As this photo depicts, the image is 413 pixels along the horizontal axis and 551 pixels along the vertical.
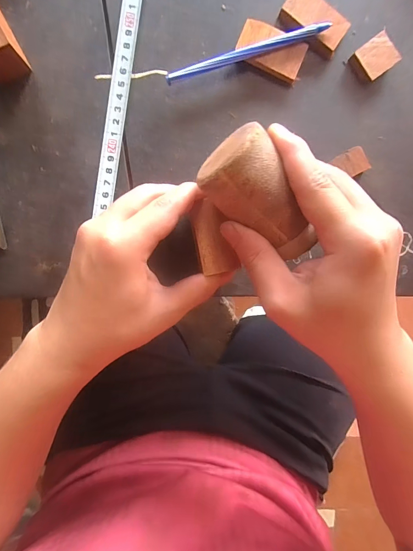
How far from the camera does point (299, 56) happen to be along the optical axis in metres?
0.258

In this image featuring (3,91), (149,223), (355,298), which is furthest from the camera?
(3,91)

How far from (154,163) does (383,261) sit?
7.49 inches

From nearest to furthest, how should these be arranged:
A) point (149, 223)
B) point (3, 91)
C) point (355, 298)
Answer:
point (355, 298) < point (149, 223) < point (3, 91)

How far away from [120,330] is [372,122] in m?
0.270

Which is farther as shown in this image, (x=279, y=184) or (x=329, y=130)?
(x=329, y=130)

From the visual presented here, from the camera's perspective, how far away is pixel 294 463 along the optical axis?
1.343ft

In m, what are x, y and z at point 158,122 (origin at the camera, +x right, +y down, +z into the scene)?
(-0.040, -0.127, 0.262)

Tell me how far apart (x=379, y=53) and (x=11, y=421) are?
15.38 inches

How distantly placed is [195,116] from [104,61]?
8.3 cm

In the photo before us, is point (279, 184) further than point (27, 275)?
No

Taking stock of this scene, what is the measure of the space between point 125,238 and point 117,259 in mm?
13

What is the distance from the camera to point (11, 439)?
0.210 m

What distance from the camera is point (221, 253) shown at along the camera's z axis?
0.222 meters

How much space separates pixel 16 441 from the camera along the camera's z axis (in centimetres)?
21.5

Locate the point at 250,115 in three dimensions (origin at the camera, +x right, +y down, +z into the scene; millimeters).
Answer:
(37, -136, 267)

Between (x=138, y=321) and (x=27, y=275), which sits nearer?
(x=138, y=321)

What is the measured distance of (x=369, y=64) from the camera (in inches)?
10.30

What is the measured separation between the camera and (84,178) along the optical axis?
261 mm

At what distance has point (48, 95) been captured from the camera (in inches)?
9.96

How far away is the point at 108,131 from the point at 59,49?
0.072 meters

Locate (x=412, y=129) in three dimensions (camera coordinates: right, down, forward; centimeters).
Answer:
(18.2, -12.9, 27.8)

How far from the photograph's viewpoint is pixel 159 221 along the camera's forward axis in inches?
7.56
